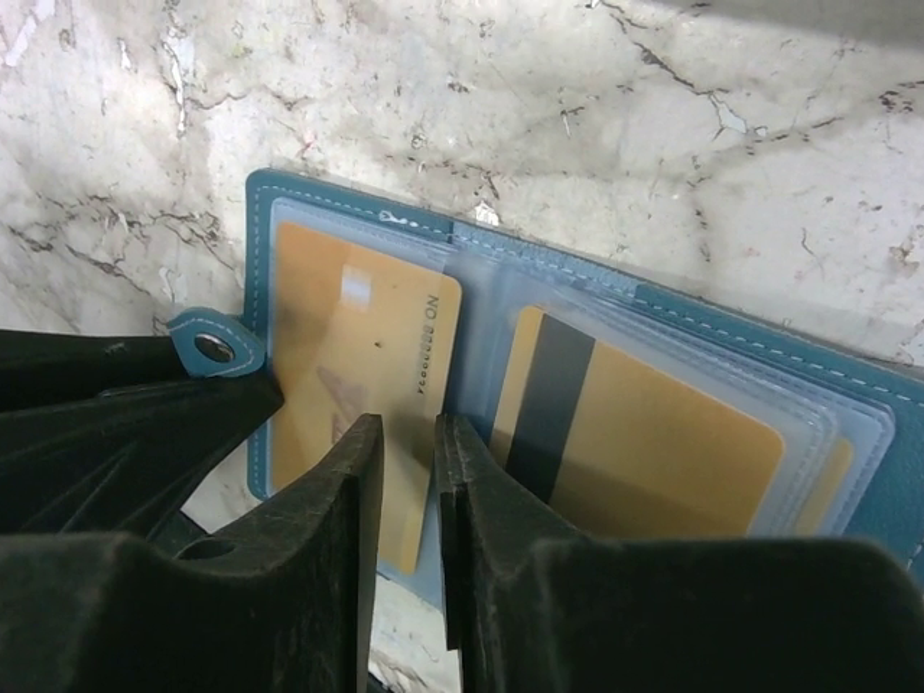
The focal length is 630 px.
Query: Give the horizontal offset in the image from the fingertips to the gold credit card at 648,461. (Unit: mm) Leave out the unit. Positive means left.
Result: -48
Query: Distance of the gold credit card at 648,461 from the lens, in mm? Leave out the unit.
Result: 124
